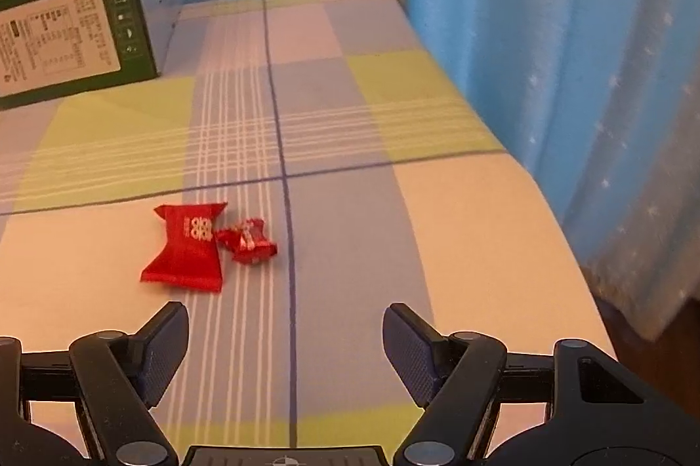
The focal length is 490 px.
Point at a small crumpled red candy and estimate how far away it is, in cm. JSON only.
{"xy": [248, 242], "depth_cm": 28.0}
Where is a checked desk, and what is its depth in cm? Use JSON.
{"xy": [352, 109], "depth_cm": 39.6}
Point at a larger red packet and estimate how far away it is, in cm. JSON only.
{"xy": [185, 247], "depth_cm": 28.1}
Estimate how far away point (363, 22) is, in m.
0.534
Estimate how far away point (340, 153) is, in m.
0.356
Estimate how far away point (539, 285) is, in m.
0.251
